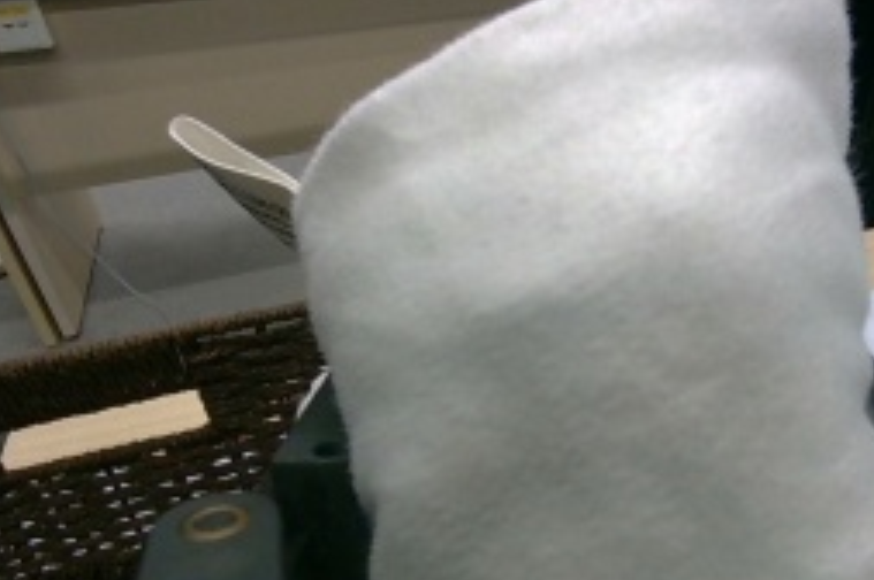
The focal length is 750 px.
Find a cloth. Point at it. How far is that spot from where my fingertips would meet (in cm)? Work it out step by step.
Where the fingertips would meet: pixel (601, 385), depth: about 11.4 cm
Cloth: pixel (602, 350), depth: about 5.9 cm
Ahead = object depth - fingertip depth = 5.9 - 11.4 = -5.5 cm
Right of the fingertips: about -0.5 cm
Down from the fingertips: about -0.6 cm
Straight-line distance = sqrt(ahead^2 + right^2 + down^2) = sqrt((-5.5)^2 + (-0.5)^2 + (-0.6)^2) = 5.6 cm
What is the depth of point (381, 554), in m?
0.068
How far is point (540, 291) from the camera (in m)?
0.059
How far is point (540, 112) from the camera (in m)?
0.061
